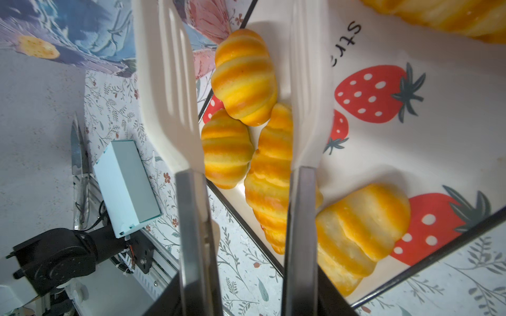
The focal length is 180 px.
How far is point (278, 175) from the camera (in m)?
0.161
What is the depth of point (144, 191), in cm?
33.0
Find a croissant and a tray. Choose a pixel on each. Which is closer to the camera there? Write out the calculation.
Croissant: pixel (227, 145), depth ≈ 19.4 cm
Tray: pixel (438, 154), depth ≈ 14.1 cm
Comparison: 14.1 < 19.4
Closer: tray
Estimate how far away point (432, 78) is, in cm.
13.8
